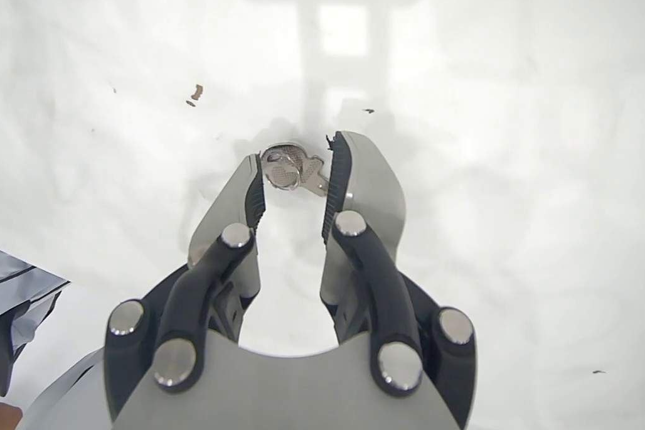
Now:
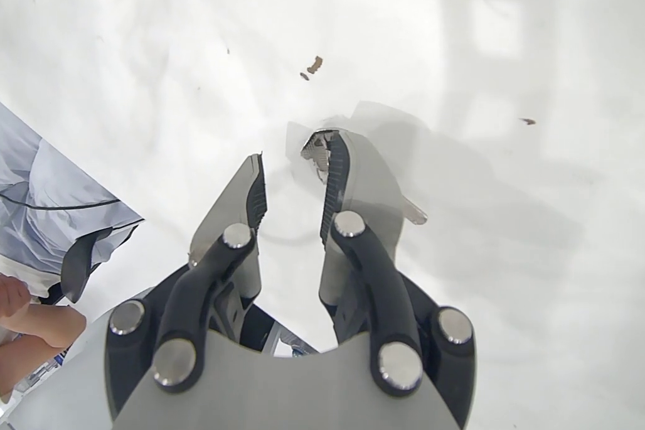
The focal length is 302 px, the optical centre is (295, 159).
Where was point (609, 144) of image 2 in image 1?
[433, 113]
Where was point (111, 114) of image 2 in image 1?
[2, 173]
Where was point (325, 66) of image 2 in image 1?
[206, 91]
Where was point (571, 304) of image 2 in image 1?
[450, 245]
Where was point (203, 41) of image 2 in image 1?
[88, 85]
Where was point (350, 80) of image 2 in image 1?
[230, 99]
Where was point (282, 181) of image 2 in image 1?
[194, 203]
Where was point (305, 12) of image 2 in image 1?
[178, 47]
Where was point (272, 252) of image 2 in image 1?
hidden
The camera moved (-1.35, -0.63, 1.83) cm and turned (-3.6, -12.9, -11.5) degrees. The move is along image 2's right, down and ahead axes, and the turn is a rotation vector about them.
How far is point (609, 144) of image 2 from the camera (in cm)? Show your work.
In image 1: (433, 113)
Lens distortion: too large to triangulate
Depth ≈ 8.5 cm
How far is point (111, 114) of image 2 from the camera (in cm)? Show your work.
In image 1: (2, 173)
Lens distortion: too large to triangulate
Depth ≈ 21.6 cm
